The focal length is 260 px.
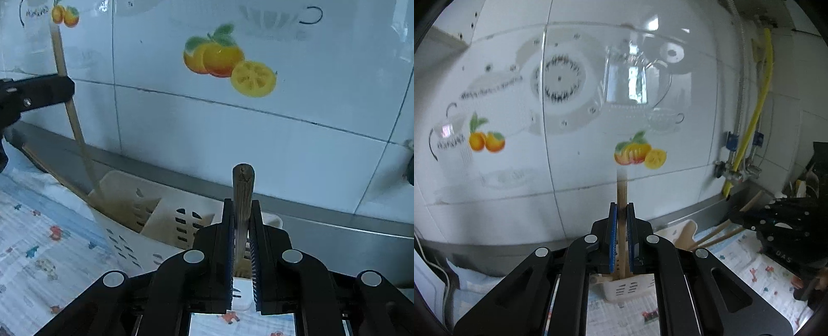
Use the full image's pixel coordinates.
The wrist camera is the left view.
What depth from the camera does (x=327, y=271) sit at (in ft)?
0.231

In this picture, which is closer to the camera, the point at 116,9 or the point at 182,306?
the point at 182,306

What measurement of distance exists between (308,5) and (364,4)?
0.053m

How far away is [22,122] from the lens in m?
0.436

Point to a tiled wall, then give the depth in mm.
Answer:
(322, 68), 208 mm

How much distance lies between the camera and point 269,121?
25.9cm

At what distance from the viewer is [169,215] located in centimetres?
28.8

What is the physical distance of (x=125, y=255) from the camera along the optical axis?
0.288 metres

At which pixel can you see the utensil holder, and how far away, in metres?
[163, 217], 0.285 metres

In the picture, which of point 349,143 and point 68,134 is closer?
point 349,143

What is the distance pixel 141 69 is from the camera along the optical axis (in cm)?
27.6

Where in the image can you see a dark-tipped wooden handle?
(242,188)

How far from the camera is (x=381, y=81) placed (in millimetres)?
191

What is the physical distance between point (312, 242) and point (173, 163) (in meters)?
0.209

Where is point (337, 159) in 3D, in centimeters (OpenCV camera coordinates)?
(14.1, -0.7, 25.4)

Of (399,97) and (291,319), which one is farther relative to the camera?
(291,319)

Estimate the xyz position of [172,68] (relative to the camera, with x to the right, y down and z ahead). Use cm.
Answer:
(-3.9, -10.6, 26.3)

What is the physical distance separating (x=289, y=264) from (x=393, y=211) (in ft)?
0.915

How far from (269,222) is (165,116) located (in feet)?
0.556

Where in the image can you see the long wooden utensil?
(59,54)

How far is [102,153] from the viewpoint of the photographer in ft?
1.217
